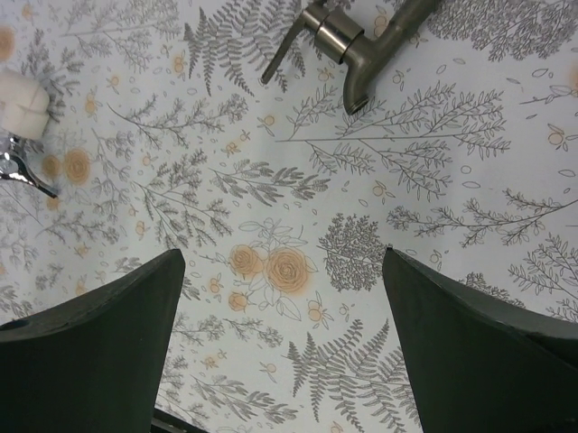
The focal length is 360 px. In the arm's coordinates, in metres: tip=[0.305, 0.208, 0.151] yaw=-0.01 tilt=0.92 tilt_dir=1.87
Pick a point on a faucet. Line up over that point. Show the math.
Faucet: at (340, 40)
Spot straight below the gripper: (348, 234)
Offset right in the image ≈ 0.002 m
Offset up in the image ≈ 0.139 m
Image right, in the arm's axes = (cos(yaw), sin(yaw)) = (cos(-0.01), sin(-0.01)) = (1.000, -0.010)
Image up, in the arm's axes = (-sin(yaw), cos(yaw)) = (0.010, 1.000)
Move = offset right × image right + offset up × image up = 0.002 × (1.000, -0.010) + 0.139 × (0.010, 1.000) = (0.003, 0.139) m
New position = tip + move = (0.305, 0.208) + (0.003, 0.139) = (0.308, 0.347) m
Length of the move = √(0.003² + 0.139²) = 0.139 m
Already lined up (within 0.02 m)? 0.139 ≥ 0.02, so no
